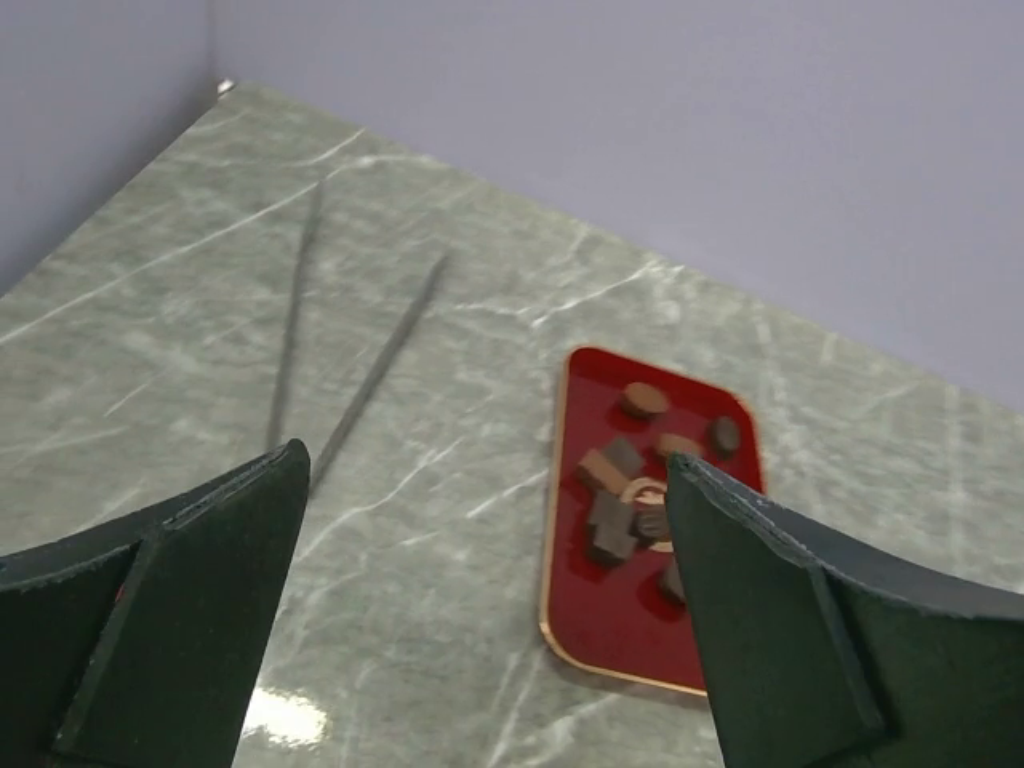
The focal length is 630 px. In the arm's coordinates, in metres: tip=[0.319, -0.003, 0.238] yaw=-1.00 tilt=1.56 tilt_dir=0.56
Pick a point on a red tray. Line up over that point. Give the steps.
Red tray: at (610, 623)
Spot straight below the gripper: (349, 684)
Gap right in the picture ≈ 0.148 m
Gap up in the picture ≈ 0.047 m
Picture right, in the arm's axes = (cos(yaw), sin(yaw)) = (cos(-1.00), sin(-1.00)) = (0.540, -0.841)
Picture up, in the arm's axes = (-sin(yaw), cos(yaw)) = (0.841, 0.540)
Move = gap right × picture right + gap up × picture up = 0.148 × (0.540, -0.841) + 0.047 × (0.841, 0.540) = (0.119, -0.099) m
New position = tip + move = (0.319, -0.003) + (0.119, -0.099) = (0.438, -0.102) m
Length of the move = √(0.119² + (-0.099)²) = 0.155 m
Lined up before the move (within 0.02 m)? 0.155 ≥ 0.02, so no
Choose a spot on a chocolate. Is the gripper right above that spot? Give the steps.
Chocolate: at (642, 400)
Spot straight below the gripper: (349, 684)
Gap right in the picture ≈ 0.179 m
Gap up in the picture ≈ 0.209 m
Picture right, in the arm's axes = (cos(yaw), sin(yaw)) = (cos(-1.00), sin(-1.00)) = (0.540, -0.841)
Picture up, in the arm's axes = (-sin(yaw), cos(yaw)) = (0.841, 0.540)
Move = gap right × picture right + gap up × picture up = 0.179 × (0.540, -0.841) + 0.209 × (0.841, 0.540) = (0.272, -0.038) m
New position = tip + move = (0.319, -0.003) + (0.272, -0.038) = (0.591, -0.041) m
Length of the move = √(0.272² + (-0.038)²) = 0.275 m
Lined up (within 0.02 m)? 0.275 ≥ 0.02, so no
